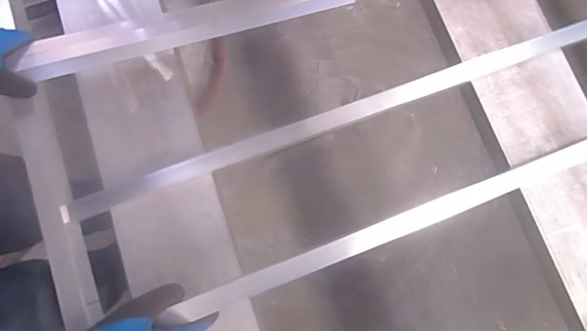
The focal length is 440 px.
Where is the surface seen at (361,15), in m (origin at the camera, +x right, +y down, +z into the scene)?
(0.230, -0.508, 1.440)

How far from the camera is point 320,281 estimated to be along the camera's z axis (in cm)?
135.1

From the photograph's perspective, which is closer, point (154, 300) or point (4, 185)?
point (154, 300)

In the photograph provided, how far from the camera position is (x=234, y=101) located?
58.99 inches

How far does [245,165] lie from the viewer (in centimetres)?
141.7

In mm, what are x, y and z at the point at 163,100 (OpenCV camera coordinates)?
(-195, -98, 663)

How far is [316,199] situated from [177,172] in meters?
0.83

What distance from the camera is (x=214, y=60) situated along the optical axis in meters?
1.48

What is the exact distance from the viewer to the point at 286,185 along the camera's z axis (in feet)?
4.67

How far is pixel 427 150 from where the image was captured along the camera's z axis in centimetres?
140.0

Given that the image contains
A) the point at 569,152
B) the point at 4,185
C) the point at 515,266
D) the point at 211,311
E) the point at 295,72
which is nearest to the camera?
the point at 211,311

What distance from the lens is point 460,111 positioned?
4.457 feet

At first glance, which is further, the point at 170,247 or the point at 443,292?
the point at 443,292

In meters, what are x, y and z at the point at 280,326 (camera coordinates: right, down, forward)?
(-0.036, 0.460, 1.305)

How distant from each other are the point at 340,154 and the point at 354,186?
0.11 metres

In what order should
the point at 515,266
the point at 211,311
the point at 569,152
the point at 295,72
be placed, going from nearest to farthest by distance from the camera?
the point at 211,311 → the point at 569,152 → the point at 515,266 → the point at 295,72

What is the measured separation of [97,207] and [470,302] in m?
1.05

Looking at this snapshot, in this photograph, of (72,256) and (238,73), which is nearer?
(72,256)

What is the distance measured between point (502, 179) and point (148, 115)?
1.691 ft

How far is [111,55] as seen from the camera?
23.49 inches

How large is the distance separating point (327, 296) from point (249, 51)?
0.82 meters

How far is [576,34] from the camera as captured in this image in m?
0.63

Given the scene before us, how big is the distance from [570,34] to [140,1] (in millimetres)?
663
